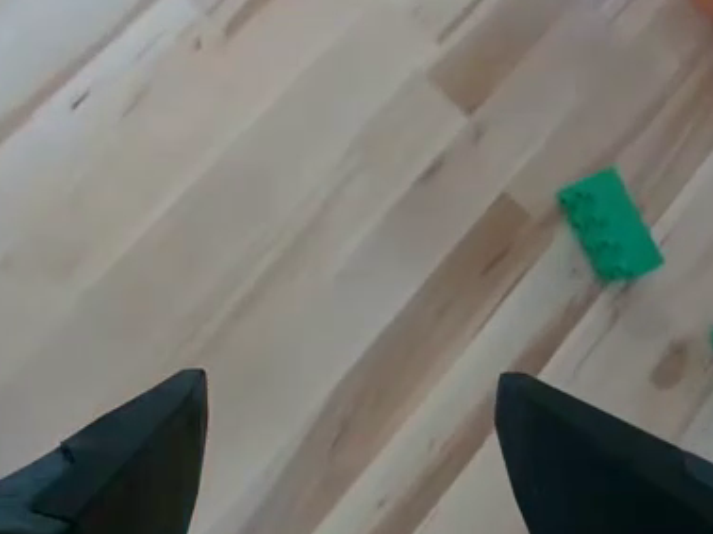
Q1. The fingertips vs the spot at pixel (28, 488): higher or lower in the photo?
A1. higher

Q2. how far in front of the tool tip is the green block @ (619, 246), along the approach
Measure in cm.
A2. roughly 24.2 cm

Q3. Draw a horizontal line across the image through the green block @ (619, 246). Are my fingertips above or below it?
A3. below

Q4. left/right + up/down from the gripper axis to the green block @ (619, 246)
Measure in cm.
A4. right by 16.8 cm and down by 3.7 cm

